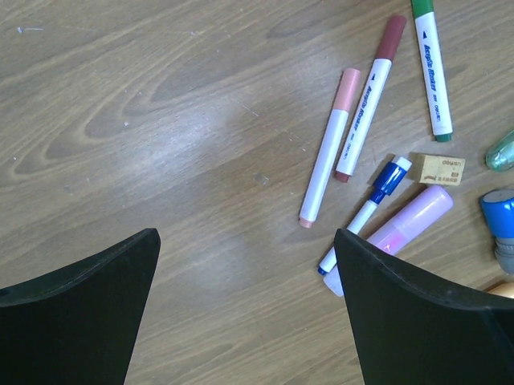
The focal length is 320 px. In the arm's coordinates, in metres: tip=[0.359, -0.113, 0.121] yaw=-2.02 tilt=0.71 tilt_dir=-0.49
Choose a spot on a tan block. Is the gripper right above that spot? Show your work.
Tan block: at (441, 168)
Spot straight below the gripper: (246, 198)
Error right in the picture ≈ 0.150 m
Error up in the picture ≈ 0.025 m
Picture right, in the arm's axes = (cos(yaw), sin(yaw)) = (cos(-2.02), sin(-2.02)) = (-0.434, -0.901)
Picture up, in the arm's axes = (-sin(yaw), cos(yaw)) = (0.901, -0.434)
Move = error right * picture right + error up * picture up = 0.150 * (-0.434, -0.901) + 0.025 * (0.901, -0.434) = (-0.043, -0.146) m
Target = tip + move = (0.359, -0.113) + (-0.043, -0.146) = (0.316, -0.259) m
Distance to move = sqrt((-0.043)^2 + (-0.146)^2) = 0.152 m
Lined up (within 0.02 m)? 0.152 >= 0.02, so no
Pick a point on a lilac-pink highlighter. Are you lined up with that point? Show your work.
Lilac-pink highlighter: at (405, 228)
Spot straight below the gripper: (246, 198)
Error right in the picture ≈ 0.124 m
Error up in the picture ≈ -0.022 m
Picture right, in the arm's axes = (cos(yaw), sin(yaw)) = (cos(-2.02), sin(-2.02)) = (-0.434, -0.901)
Picture up, in the arm's axes = (-sin(yaw), cos(yaw)) = (0.901, -0.434)
Move = error right * picture right + error up * picture up = 0.124 * (-0.434, -0.901) + (-0.022) * (0.901, -0.434) = (-0.074, -0.102) m
Target = tip + move = (0.359, -0.113) + (-0.074, -0.102) = (0.285, -0.215) m
Distance to move = sqrt((-0.074)^2 + (-0.102)^2) = 0.126 m
Lined up (within 0.02 m)? 0.126 >= 0.02, so no
